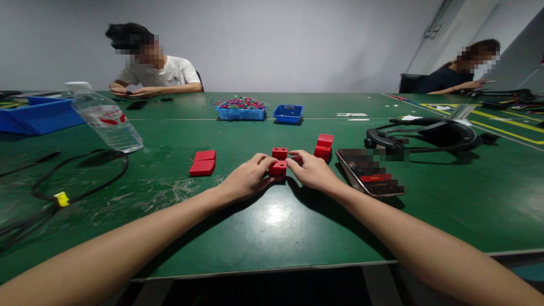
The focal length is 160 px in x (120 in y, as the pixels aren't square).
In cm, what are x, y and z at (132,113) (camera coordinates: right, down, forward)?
(-65.8, -25.5, 79.1)

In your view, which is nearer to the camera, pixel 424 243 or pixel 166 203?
pixel 424 243

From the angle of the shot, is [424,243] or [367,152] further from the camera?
[367,152]

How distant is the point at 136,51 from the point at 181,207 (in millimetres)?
1573

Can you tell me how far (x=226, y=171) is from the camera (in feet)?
1.32

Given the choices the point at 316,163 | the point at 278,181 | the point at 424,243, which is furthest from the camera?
the point at 278,181

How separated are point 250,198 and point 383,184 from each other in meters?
0.25

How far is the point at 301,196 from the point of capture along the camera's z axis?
0.33 metres

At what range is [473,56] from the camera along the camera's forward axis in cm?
124.2

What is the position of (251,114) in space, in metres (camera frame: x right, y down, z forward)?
(-0.086, -0.214, 0.665)

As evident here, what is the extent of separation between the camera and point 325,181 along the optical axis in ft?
0.90

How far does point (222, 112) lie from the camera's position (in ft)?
2.21

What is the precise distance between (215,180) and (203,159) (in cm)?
8.5

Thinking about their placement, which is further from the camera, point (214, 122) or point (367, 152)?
point (214, 122)

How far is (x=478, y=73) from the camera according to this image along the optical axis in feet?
6.70

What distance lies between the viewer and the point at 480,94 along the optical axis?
3.847 ft

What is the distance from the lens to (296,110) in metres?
0.70

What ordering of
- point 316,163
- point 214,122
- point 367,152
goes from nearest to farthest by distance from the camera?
point 316,163, point 367,152, point 214,122

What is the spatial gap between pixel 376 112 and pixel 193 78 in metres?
1.30

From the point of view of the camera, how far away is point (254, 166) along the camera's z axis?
32.0 cm

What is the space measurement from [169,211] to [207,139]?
1.108 feet

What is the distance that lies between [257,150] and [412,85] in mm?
2137

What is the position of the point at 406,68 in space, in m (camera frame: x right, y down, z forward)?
(2.475, -2.055, 2.604)
